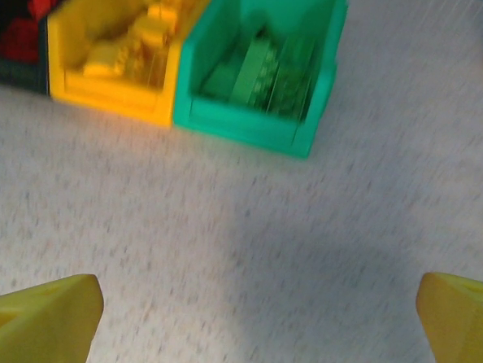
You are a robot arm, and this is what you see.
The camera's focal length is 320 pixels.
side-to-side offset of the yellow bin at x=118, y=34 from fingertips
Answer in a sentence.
The left-right offset of the yellow bin at x=118, y=34 with respect to the end effector is 0.151 m to the left.
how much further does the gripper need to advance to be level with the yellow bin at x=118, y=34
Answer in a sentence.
The approach depth from the fingertips to the yellow bin at x=118, y=34 is about 0.306 m.
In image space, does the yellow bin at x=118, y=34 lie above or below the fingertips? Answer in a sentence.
The yellow bin at x=118, y=34 appears above the fingertips in the 2D image.
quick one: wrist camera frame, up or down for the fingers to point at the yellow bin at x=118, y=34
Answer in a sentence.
For the fingers to point right at the yellow bin at x=118, y=34, the wrist-cam view says move up.
